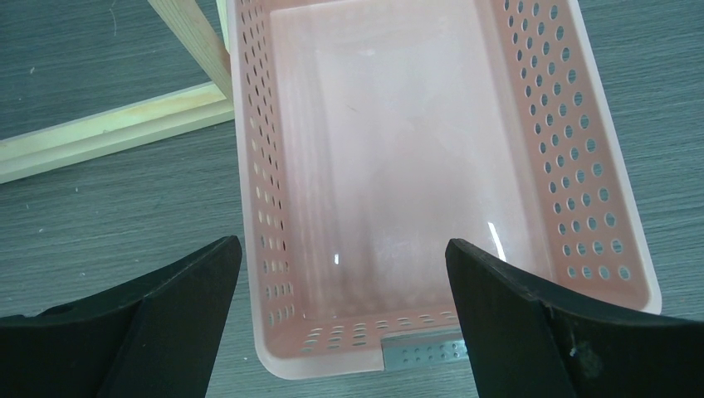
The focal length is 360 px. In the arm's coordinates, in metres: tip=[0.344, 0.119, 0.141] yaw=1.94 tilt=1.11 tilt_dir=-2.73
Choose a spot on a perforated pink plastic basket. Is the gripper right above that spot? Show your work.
Perforated pink plastic basket: at (426, 136)
Spot straight below the gripper: (356, 265)
Error right in the picture ≈ 0.057 m
Error up in the picture ≈ 0.101 m
Picture right, in the arm's axes = (cos(yaw), sin(yaw)) = (cos(1.94), sin(1.94)) = (-0.361, 0.933)
Picture up, in the arm's axes = (-sin(yaw), cos(yaw)) = (-0.933, -0.361)
Move = error right * picture right + error up * picture up = 0.057 * (-0.361, 0.933) + 0.101 * (-0.933, -0.361) = (-0.115, 0.017) m
Goal = tip + move = (0.344, 0.119) + (-0.115, 0.017) = (0.229, 0.136) m
Distance to move = sqrt((-0.115)^2 + 0.017^2) = 0.116 m
Lined up (within 0.02 m)? 0.116 >= 0.02, so no
